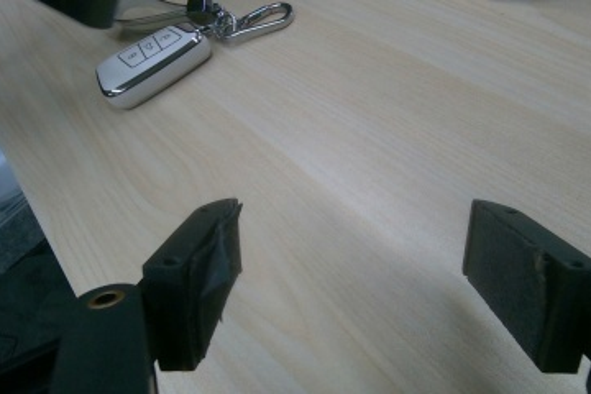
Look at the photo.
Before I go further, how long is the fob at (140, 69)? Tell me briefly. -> Taking its longest dimension, the fob at (140, 69) measures about 2.6 inches.
